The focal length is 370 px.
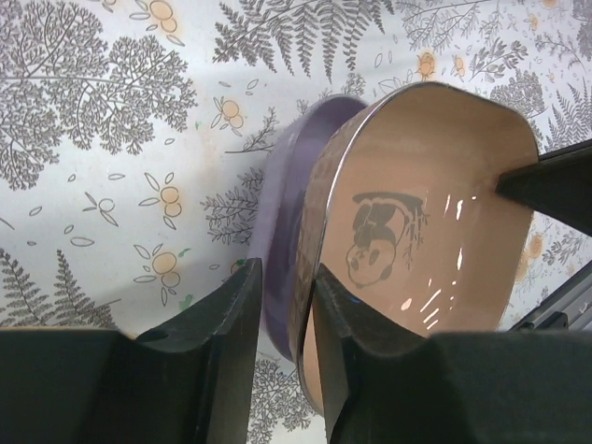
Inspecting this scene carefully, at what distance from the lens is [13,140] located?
0.16 metres

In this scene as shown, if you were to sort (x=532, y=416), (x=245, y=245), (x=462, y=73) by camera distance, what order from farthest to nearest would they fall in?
(x=462, y=73) → (x=245, y=245) → (x=532, y=416)

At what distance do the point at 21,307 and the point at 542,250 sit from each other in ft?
1.61

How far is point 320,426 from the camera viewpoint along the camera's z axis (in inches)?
3.48

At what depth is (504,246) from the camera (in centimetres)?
20.2

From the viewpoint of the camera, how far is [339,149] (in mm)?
134

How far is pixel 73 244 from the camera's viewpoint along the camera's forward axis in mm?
172

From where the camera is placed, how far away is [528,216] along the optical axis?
196 mm

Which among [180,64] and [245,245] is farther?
[245,245]

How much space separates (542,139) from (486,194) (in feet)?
0.92

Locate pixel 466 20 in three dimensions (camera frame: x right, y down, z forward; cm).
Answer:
(15.2, -18.0, 32.9)

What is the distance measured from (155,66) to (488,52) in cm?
31.4

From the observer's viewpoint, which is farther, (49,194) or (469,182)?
(469,182)

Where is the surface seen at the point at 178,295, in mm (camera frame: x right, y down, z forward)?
(-65, 41, 200)

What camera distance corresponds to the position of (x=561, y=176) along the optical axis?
17.9 centimetres

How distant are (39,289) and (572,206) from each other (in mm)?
259

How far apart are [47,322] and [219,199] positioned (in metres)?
0.10

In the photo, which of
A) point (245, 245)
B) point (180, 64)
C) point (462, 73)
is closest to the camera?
point (180, 64)

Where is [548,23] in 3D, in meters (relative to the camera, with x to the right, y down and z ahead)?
(0.279, -0.219, 0.409)

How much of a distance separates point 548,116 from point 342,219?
38.2 centimetres

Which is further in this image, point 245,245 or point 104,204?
point 245,245

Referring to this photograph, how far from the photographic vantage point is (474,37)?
0.34m

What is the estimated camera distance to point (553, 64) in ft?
1.38
